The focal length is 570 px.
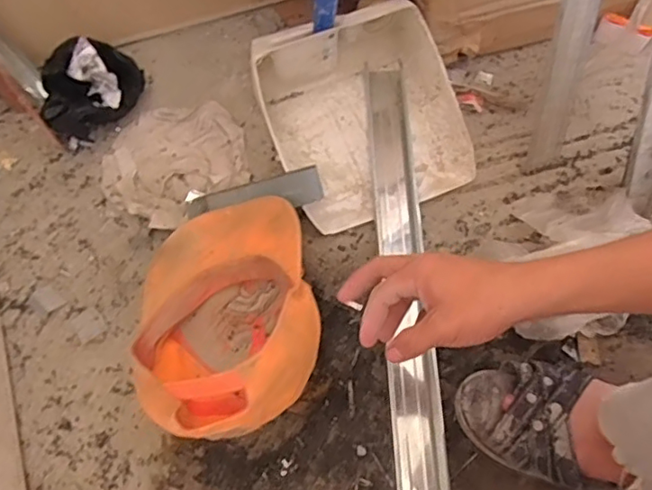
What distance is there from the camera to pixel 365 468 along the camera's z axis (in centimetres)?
56.2

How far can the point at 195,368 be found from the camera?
1.885 ft

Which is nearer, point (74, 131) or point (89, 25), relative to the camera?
point (74, 131)

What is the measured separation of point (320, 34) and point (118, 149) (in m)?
0.28

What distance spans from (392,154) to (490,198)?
0.13m

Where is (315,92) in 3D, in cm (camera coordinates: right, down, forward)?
(-1.3, -19.7, 73.1)

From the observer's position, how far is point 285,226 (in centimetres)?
57.4

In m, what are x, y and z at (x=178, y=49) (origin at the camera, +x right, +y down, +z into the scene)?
(-0.198, -0.262, 0.762)

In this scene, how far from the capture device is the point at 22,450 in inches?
22.00

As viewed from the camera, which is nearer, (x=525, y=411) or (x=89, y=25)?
(x=525, y=411)

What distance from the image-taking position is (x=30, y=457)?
1.833 ft

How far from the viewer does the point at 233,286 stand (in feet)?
2.00

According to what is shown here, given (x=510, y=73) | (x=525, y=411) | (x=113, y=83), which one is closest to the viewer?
(x=525, y=411)

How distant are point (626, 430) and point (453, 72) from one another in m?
0.47

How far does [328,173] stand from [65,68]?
1.050 ft

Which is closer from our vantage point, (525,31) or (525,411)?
(525,411)

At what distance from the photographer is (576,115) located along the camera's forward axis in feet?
2.34

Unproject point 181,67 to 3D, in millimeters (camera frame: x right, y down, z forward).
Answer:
(-191, -236, 751)

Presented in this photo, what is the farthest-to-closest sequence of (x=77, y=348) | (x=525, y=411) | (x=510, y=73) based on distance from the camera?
1. (x=510, y=73)
2. (x=77, y=348)
3. (x=525, y=411)

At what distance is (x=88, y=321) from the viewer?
2.009 ft

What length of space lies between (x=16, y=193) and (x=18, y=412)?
0.845 feet

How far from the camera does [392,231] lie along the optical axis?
2.060ft

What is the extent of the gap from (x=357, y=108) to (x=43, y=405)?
49.0 cm
